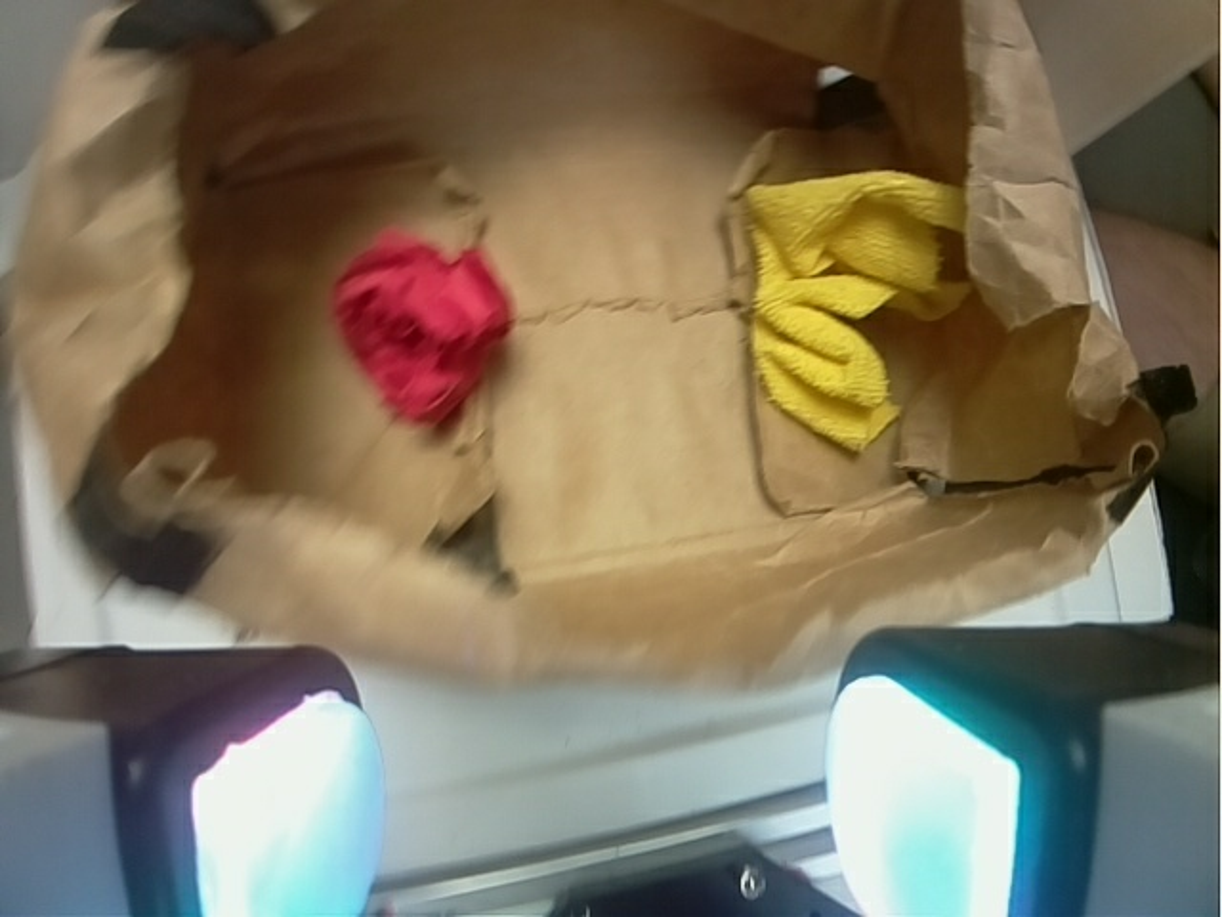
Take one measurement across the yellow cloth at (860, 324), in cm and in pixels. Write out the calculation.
Real size ≈ 9.1 cm
Edges: (855, 175), (865, 446)
Apparent size = √((865 − 855)² + (446 − 175)²) = 271 px
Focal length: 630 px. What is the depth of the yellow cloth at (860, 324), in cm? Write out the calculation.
Distance = focal length × real size / apparent size = 630 × 9.1 / 271 = 21.2 cm
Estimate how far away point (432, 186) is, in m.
0.229
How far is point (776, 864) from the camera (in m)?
0.215
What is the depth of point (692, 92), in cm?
24.4
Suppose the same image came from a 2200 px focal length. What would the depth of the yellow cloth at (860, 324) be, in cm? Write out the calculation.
Distance = focal length × real size / apparent size = 2200 × 9.1 / 271 = 73.9 cm
